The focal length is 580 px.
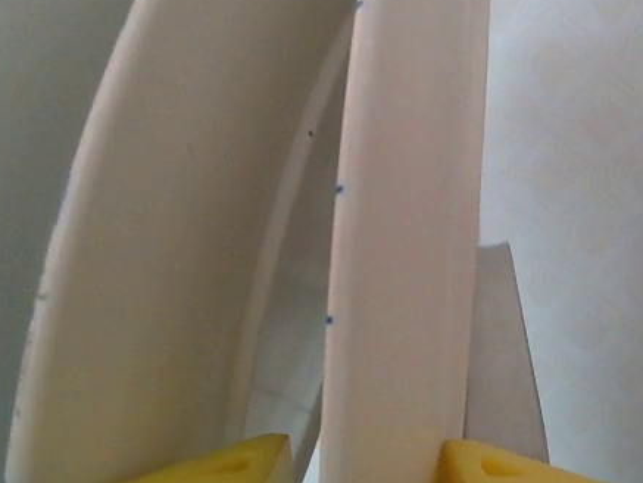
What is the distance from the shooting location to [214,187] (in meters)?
0.084

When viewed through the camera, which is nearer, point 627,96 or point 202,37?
point 202,37

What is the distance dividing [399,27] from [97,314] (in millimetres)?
50

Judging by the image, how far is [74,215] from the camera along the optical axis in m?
0.067

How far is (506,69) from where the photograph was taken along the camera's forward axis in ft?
1.086

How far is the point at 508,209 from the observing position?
361 mm

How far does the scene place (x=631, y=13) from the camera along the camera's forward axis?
309mm

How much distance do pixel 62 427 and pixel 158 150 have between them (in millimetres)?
35

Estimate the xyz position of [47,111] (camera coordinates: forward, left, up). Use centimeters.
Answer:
(9.6, 4.4, 2.1)

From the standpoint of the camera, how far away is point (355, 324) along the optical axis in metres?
0.066

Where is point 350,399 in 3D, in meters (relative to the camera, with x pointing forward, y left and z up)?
(0.066, -0.003, -0.018)

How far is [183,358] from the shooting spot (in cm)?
8.5

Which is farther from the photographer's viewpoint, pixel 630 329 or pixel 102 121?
pixel 630 329

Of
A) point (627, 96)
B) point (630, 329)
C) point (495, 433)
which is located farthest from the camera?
point (630, 329)

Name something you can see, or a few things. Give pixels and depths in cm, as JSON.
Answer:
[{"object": "outermost speckled plate", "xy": [393, 178], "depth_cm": 6.8}]

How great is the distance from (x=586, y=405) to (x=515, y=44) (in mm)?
255

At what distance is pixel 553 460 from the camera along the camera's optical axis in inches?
16.67

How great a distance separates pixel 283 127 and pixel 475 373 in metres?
0.102
